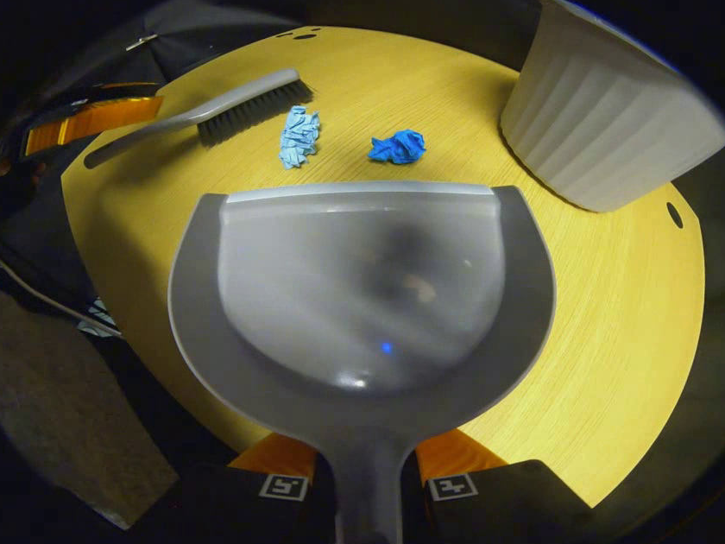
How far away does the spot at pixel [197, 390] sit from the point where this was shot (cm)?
17
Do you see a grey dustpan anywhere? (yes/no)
Yes.
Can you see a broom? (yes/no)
Yes.
